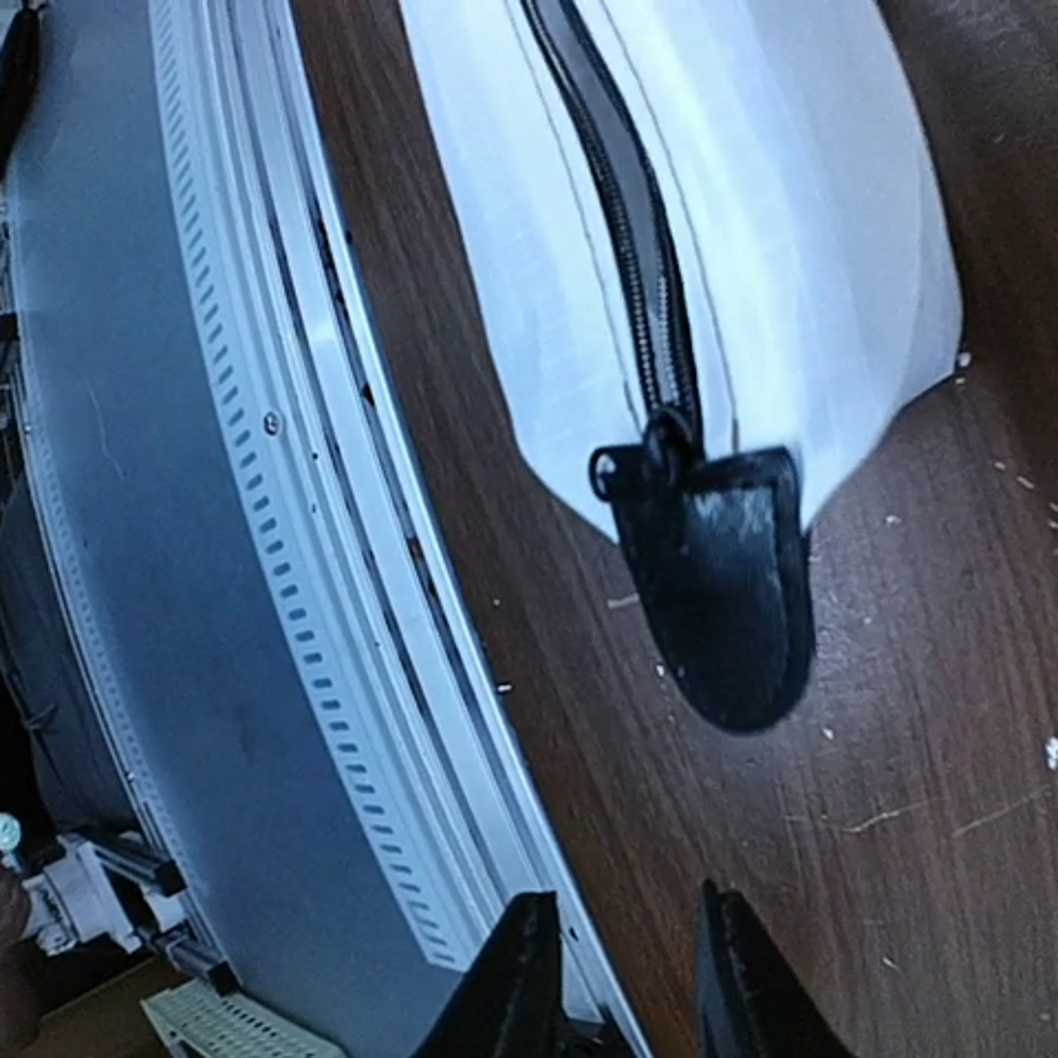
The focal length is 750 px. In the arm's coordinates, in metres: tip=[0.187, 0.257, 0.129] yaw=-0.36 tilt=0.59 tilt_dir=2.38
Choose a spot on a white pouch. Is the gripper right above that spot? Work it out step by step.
White pouch: pixel (695, 186)
Where the gripper would land: (859, 648)
Gap right in the image ≈ 0.001 m
Gap up in the image ≈ 0.097 m
Image right, in the arm's axes = (cos(yaw), sin(yaw)) = (cos(-0.36), sin(-0.36)) = (0.936, -0.352)
Image up, in the arm's axes = (-sin(yaw), cos(yaw)) = (0.352, 0.936)
Move = gap right × image right + gap up × image up = 0.001 × (0.936, -0.352) + 0.097 × (0.352, 0.936) = (0.035, 0.090) m
Target = tip + move = (0.187, 0.257) + (0.035, 0.090) = (0.222, 0.347) m
Distance to move = √(0.035² + 0.090²) = 0.097 m
Lined up (within 0.02 m)? 0.097 ≥ 0.02, so no
